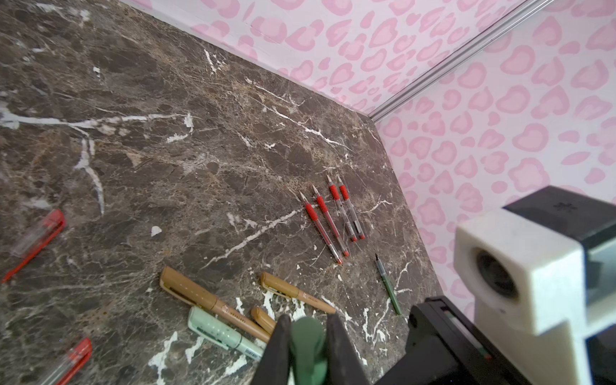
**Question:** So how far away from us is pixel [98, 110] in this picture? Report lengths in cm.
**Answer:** 24.1cm

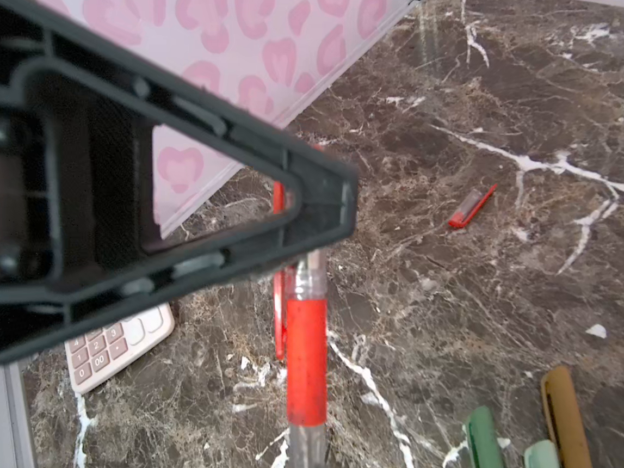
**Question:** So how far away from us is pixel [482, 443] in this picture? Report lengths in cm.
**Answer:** 22.0cm

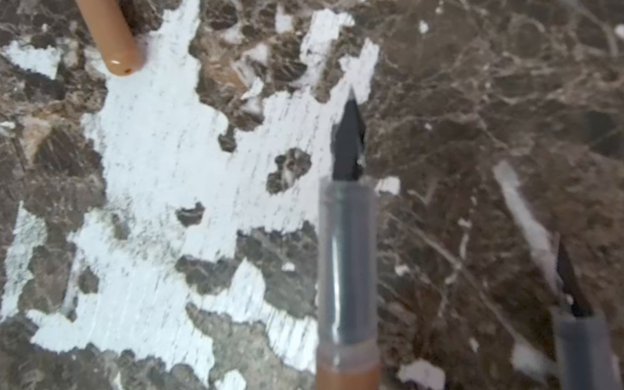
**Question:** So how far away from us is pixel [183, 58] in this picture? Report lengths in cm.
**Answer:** 13.8cm

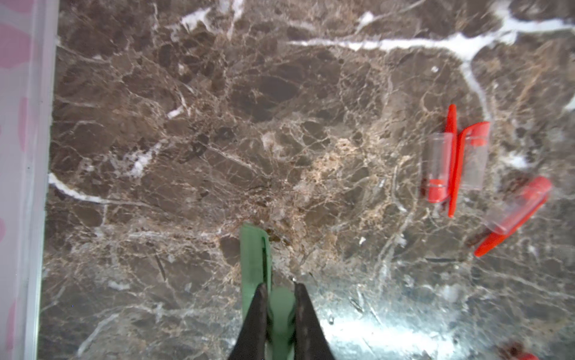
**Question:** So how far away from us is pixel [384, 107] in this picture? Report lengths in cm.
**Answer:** 12.0cm

